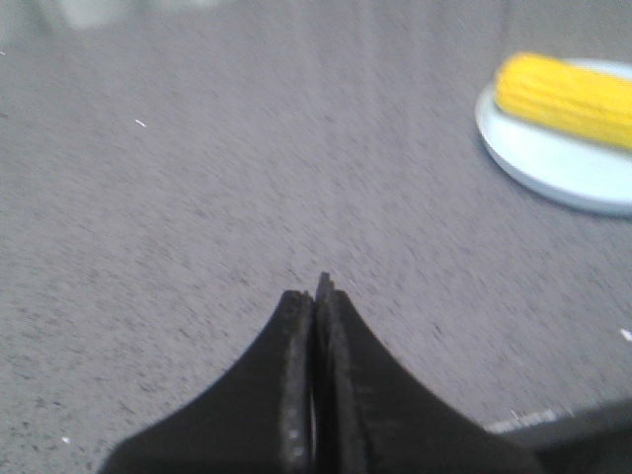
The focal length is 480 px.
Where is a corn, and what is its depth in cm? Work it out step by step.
Pixel: (583, 103)
Edges: (559, 129), (577, 67)
Size in the image = √((577 − 559)² + (129 − 67)²) = 65 px
Actual size ≈ 4.9 cm
Depth = focal length × actual size / size in the image = 480 × 4.9 / 65 = 36.2 cm
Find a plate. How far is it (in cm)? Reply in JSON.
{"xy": [578, 173], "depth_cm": 36.5}
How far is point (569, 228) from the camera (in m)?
0.331
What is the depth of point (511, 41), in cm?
53.0
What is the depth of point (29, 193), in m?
0.427
